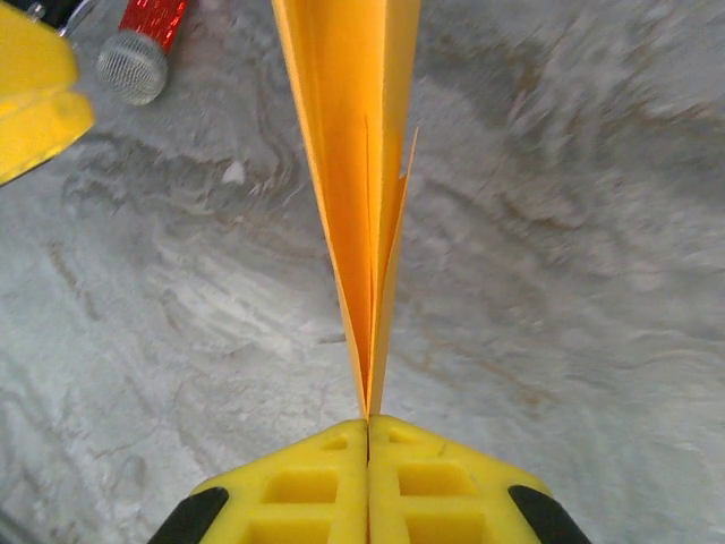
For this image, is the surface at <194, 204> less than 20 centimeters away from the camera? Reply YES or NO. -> NO
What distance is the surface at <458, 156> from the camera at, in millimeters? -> 236 millimeters, roughly.
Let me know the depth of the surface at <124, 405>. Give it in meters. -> The camera is 0.315 meters from the surface at <124, 405>.
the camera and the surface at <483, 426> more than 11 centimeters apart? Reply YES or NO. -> YES
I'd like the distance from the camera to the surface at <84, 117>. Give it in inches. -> Close to 8.7 inches.
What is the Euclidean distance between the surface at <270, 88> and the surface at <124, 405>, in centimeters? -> Best guess: 25.0 centimeters.
